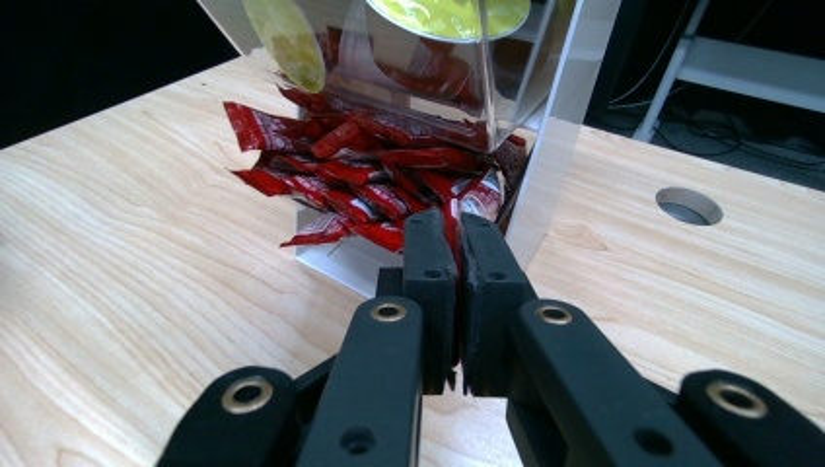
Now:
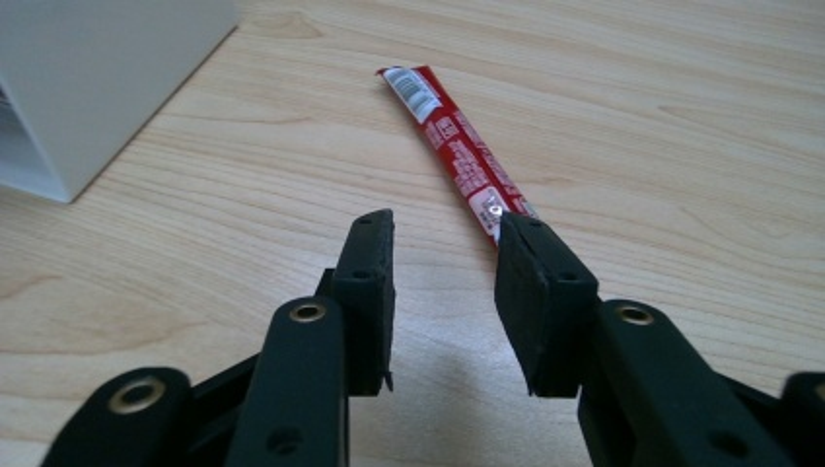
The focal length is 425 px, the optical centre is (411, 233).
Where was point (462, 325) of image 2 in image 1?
out of view
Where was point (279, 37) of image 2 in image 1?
[576, 246]
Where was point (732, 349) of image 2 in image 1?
out of view
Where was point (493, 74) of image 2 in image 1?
[750, 306]
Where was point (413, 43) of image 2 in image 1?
[678, 267]
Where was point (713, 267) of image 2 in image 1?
out of view
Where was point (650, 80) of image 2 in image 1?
out of view
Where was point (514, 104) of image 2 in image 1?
[774, 337]
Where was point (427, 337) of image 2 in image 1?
out of view
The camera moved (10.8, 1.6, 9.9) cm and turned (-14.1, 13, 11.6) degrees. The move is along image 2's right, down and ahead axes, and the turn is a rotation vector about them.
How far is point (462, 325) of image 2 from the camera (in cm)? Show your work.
Same point in image 1: out of view, so can't triangulate
Depth ≈ 13.6 cm
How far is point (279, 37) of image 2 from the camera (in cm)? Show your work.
Same point in image 1: (576, 246)
Lens distortion: small
Corrected for the turn = (576, 246) rotated by (14.1, -13, -11.6) degrees = (465, 119)
Parallax in x = 465 - 279 = 186 px
Pixels from centre = 465 - 411 = 54 px
Depth = (focal length * move right - pixels from centre * move ahead) / parallax = (425 * 10.8 - 54 * 9.9) / 186 = (4590 - 534.6) / 186 = 4055.4 / 186 = 21.8 cm
